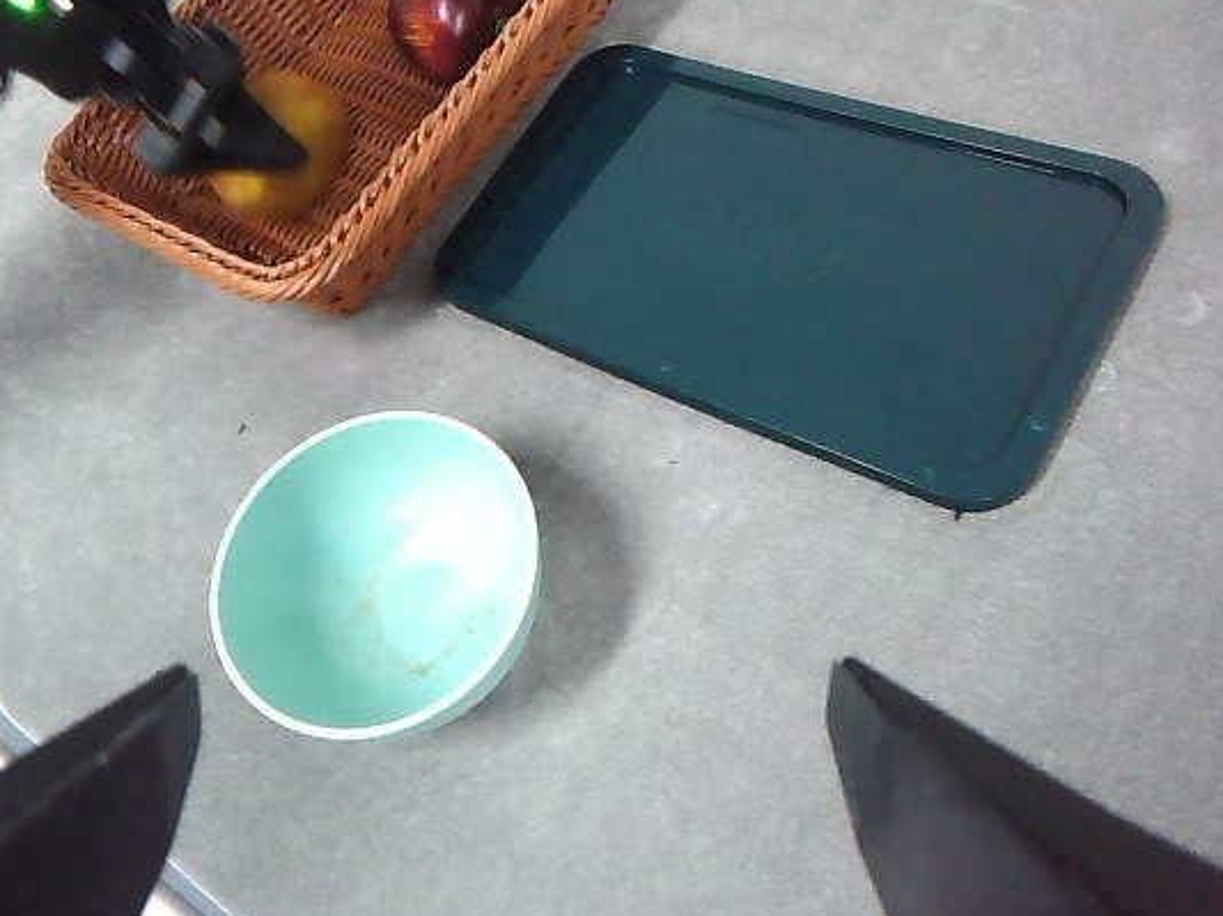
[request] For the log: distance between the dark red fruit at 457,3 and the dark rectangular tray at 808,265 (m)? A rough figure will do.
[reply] roughly 0.20 m
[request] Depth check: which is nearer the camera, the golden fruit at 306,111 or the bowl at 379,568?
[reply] The bowl is closest.
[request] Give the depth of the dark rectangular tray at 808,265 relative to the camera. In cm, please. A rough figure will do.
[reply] Maybe 43 cm.
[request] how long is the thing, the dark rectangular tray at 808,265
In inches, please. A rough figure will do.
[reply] Roughly 11 in at its longest.
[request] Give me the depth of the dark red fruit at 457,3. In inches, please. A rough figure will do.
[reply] I'd estimate 19 in.
